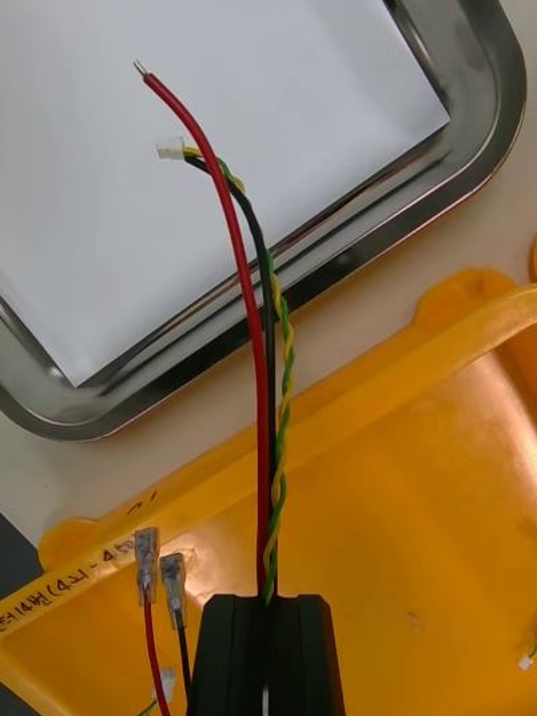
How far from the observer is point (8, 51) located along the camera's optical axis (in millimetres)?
213

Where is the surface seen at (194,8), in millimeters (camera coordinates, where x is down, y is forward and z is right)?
(-139, 207, -30)

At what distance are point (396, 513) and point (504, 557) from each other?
0.234 ft

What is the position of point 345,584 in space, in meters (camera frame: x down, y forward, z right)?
(0.132, 0.307, 0.045)

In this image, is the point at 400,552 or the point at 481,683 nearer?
the point at 400,552

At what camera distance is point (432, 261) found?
0.244m

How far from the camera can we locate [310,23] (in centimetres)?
20.9

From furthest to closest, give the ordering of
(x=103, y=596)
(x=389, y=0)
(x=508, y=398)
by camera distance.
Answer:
(x=103, y=596) > (x=508, y=398) > (x=389, y=0)

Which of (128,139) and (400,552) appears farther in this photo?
(400,552)

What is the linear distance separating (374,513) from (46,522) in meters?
0.186

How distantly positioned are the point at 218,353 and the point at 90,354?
0.073 metres

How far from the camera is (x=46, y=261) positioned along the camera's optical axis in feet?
0.798

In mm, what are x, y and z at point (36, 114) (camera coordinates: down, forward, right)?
(-103, 221, -98)

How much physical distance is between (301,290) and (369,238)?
34mm

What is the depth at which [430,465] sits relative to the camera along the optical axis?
27.8 centimetres

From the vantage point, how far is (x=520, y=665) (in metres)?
0.324

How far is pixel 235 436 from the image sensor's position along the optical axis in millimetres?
279

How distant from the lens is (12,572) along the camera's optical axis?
36.37 inches

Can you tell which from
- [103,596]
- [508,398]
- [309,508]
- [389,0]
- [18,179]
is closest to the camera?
[389,0]

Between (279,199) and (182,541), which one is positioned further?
(182,541)

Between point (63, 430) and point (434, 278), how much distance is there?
186 mm

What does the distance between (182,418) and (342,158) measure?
0.149 m

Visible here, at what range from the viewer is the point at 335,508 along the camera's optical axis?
0.947ft
